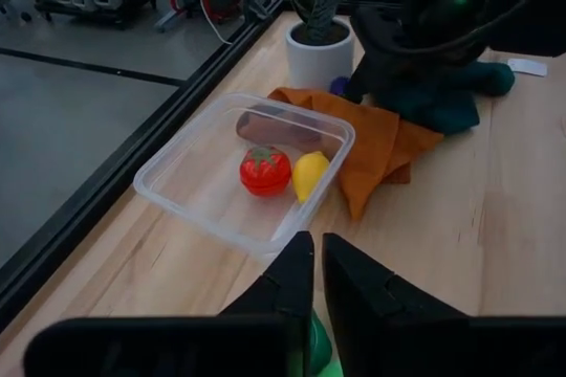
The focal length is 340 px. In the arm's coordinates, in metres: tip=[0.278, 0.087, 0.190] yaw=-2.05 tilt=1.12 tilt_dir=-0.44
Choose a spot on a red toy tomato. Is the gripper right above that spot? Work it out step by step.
Red toy tomato: pixel (266, 165)
Where the gripper would land: below the image
Error right in the image ≈ -0.040 m
Error up in the image ≈ 0.194 m
Image right, in the arm's axes = (cos(yaw), sin(yaw)) = (cos(-2.05), sin(-2.05)) = (-0.461, -0.887)
Image up, in the arm's axes = (-sin(yaw), cos(yaw)) = (0.887, -0.461)
Move = error right × image right + error up × image up = -0.040 × (-0.461, -0.887) + 0.194 × (0.887, -0.461) = (0.191, -0.054) m
Target = tip + move = (0.278, 0.087) + (0.191, -0.054) = (0.469, 0.033) m
Length of the move = √(0.191² + (-0.054)²) = 0.198 m
Lined up (within 0.02 m)? 0.198 ≥ 0.02, so no
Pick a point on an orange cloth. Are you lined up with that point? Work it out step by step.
Orange cloth: pixel (392, 140)
Where the gripper would land: below the image
Error right in the image ≈ 0.090 m
Error up in the image ≈ 0.221 m
Image right, in the arm's axes = (cos(yaw), sin(yaw)) = (cos(-2.05), sin(-2.05)) = (-0.461, -0.887)
Image up, in the arm's axes = (-sin(yaw), cos(yaw)) = (0.887, -0.461)
Move = error right × image right + error up × image up = 0.090 × (-0.461, -0.887) + 0.221 × (0.887, -0.461) = (0.155, -0.182) m
Target = tip + move = (0.278, 0.087) + (0.155, -0.182) = (0.433, -0.095) m
Length of the move = √(0.155² + (-0.182)²) = 0.239 m
Lined up (within 0.02 m)? 0.239 ≥ 0.02, so no
